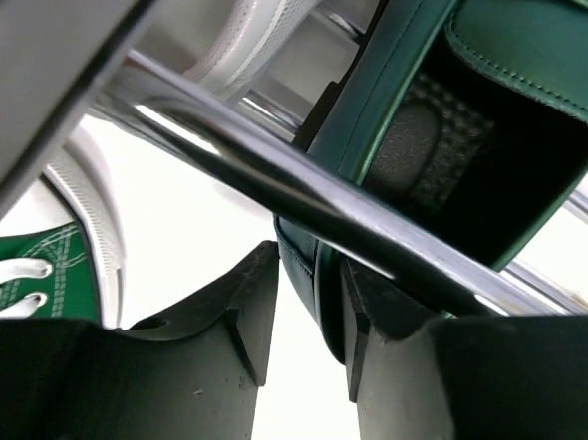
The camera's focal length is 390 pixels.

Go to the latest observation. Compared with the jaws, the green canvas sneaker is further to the left in the image.
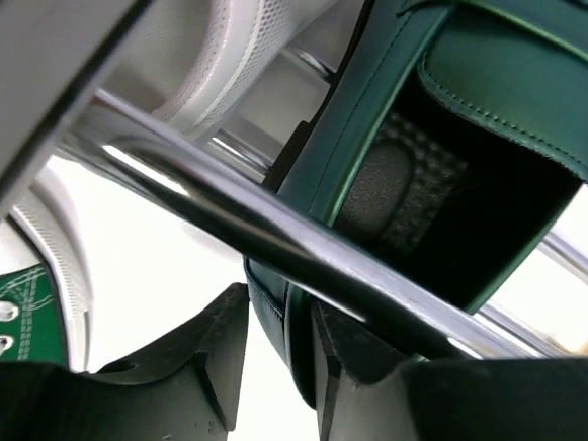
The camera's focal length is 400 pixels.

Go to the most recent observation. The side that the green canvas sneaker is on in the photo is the left.
